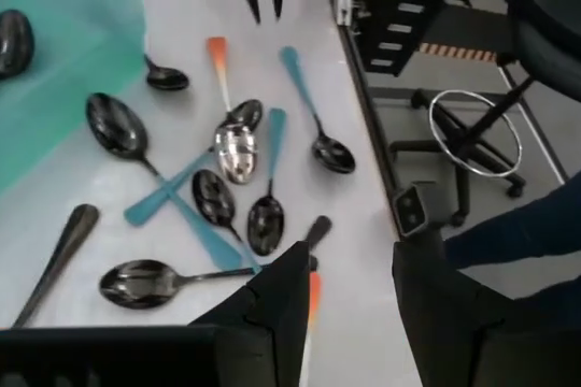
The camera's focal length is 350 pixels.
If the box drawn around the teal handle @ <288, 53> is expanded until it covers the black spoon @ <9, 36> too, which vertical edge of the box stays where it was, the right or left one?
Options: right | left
right
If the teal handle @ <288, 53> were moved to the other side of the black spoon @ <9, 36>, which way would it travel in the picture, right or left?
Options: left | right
left
